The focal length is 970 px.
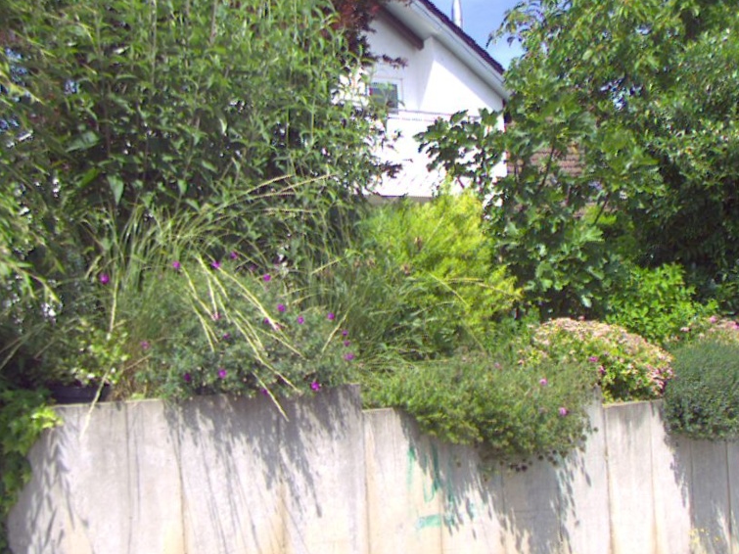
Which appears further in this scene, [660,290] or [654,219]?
[654,219]

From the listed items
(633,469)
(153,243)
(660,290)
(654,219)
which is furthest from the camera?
(654,219)

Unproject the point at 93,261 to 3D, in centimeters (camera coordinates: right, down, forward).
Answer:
(-112, -6, 384)

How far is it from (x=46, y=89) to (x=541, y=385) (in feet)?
9.01

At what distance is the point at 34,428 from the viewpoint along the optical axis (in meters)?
3.13

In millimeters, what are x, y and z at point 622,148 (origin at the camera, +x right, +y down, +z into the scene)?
(1843, -909, 7675)

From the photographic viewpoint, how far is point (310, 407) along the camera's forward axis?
397 centimetres

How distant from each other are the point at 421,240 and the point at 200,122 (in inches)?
75.5

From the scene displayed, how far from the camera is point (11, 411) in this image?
3266 mm

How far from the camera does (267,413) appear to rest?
12.5 ft

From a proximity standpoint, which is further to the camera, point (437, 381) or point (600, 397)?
point (600, 397)

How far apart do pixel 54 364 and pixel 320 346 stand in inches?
46.2

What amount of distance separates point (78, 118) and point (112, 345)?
1119 mm

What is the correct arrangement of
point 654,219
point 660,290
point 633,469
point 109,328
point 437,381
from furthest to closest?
point 654,219
point 660,290
point 633,469
point 437,381
point 109,328

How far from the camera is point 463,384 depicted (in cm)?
452

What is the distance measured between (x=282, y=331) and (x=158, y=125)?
103cm

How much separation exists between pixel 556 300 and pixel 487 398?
3.45m

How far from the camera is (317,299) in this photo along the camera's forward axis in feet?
15.6

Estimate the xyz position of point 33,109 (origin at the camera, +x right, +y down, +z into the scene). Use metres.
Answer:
(-1.30, -0.63, 3.69)

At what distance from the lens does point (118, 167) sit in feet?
13.8

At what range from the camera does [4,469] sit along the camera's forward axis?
3.27 m

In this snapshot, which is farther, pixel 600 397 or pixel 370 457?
pixel 600 397

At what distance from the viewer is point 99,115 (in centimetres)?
418
